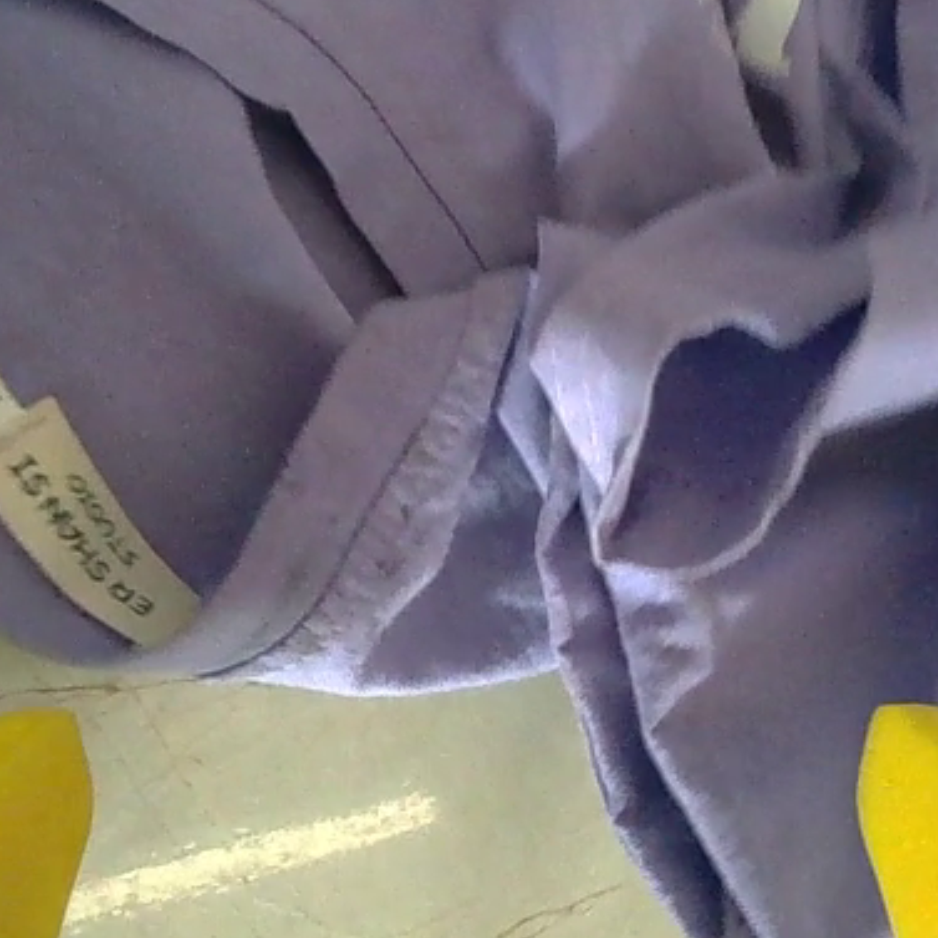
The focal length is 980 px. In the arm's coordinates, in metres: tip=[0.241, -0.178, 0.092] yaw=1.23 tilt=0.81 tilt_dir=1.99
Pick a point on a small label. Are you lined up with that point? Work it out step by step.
Small label: pixel (36, 473)
Going straight down, the gripper lands at: (213, 657)
Gap right in the image ~ -0.023 m
Gap up in the image ~ 0.027 m
Image right, in the arm's axes = (cos(yaw), sin(yaw)) = (cos(1.23), sin(1.23)) = (0.334, 0.942)
Image up, in the arm's axes = (-sin(yaw), cos(yaw)) = (-0.942, 0.334)
Move = gap right * image right + gap up * image up = -0.023 * (0.334, 0.942) + 0.027 * (-0.942, 0.334) = (-0.033, -0.013) m
Target = tip + move = (0.241, -0.178) + (-0.033, -0.013) = (0.208, -0.191) m
Distance to move = sqrt((-0.033)**2 + (-0.013)**2) = 0.035 m
Lined up (within 0.02 m)? 0.035 >= 0.02, so no
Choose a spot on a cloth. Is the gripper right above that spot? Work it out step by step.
Cloth: pixel (638, 245)
Going straight down, the gripper lands at: (213, 657)
Gap right in the image ~ 0.055 m
Gap up in the image ~ 0.062 m
Image right, in the arm's axes = (cos(yaw), sin(yaw)) = (cos(1.23), sin(1.23)) = (0.334, 0.942)
Image up, in the arm's axes = (-sin(yaw), cos(yaw)) = (-0.942, 0.334)
Move = gap right * image right + gap up * image up = 0.055 * (0.334, 0.942) + 0.062 * (-0.942, 0.334) = (-0.040, 0.073) m
Target = tip + move = (0.241, -0.178) + (-0.040, 0.073) = (0.201, -0.105) m
Distance to move = sqrt((-0.040)**2 + 0.073**2) = 0.083 m
Lined up (within 0.02 m)? 0.083 >= 0.02, so no
